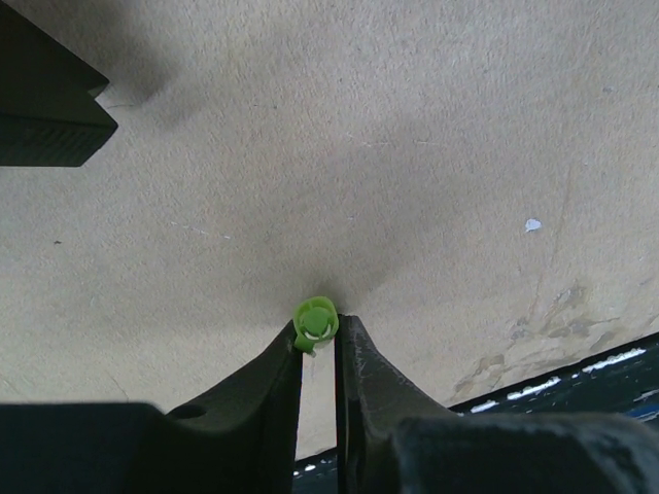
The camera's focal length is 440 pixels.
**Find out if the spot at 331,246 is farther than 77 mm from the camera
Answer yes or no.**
yes

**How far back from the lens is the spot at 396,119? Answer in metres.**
approx. 0.111 m

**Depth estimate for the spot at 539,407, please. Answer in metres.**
approx. 0.212 m

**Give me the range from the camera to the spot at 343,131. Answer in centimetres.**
approx. 11.2 cm

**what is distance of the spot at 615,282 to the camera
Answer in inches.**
approx. 6.5 in

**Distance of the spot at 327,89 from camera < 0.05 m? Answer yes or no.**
no

